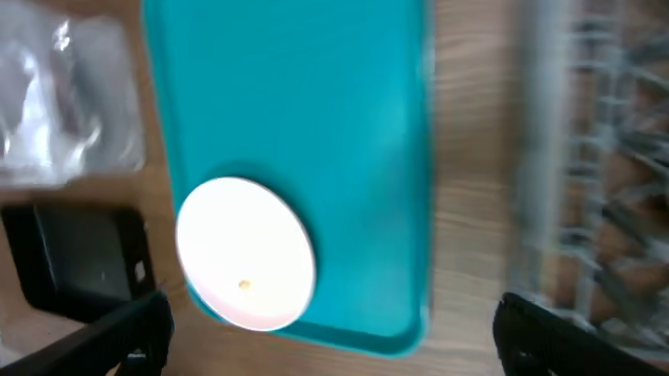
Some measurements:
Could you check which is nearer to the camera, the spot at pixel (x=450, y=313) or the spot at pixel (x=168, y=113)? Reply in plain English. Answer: I'd say the spot at pixel (x=450, y=313).
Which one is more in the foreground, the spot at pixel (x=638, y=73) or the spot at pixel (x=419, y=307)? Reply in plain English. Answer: The spot at pixel (x=638, y=73) is nearer the lens.
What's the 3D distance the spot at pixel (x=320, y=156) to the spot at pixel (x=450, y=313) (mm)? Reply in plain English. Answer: I'd say 201 millimetres.
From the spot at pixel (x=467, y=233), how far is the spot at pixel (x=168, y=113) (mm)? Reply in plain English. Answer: The distance is about 354 millimetres.
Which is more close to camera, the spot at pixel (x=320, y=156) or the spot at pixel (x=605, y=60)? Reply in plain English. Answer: The spot at pixel (x=605, y=60).
